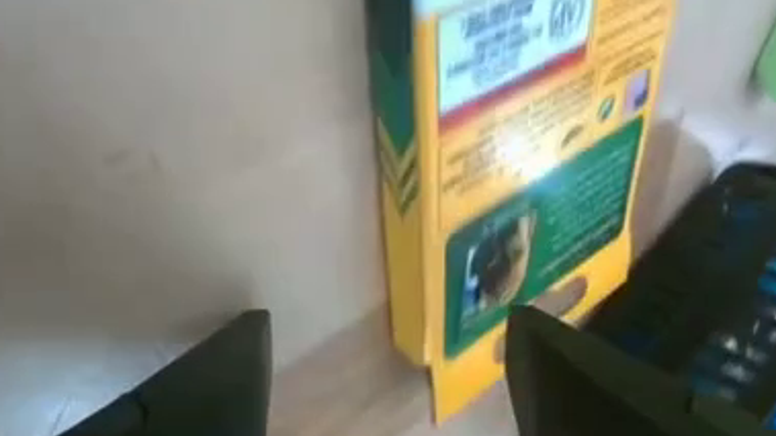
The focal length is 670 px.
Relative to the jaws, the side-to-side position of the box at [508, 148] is 0.8 inches right.
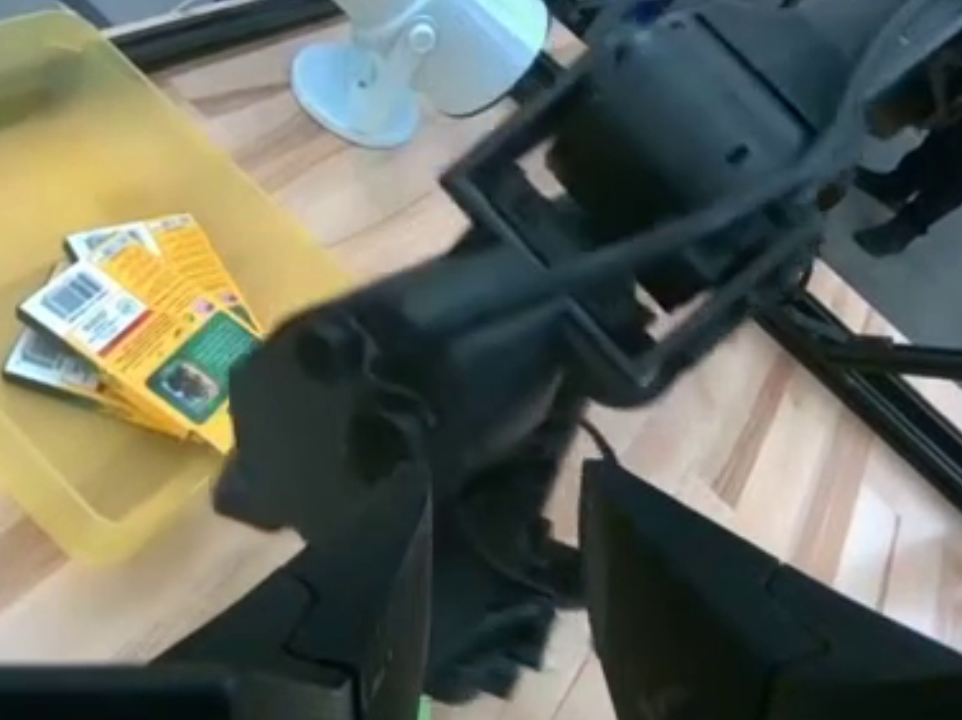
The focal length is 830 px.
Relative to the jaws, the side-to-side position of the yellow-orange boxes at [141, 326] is 6.2 inches left.
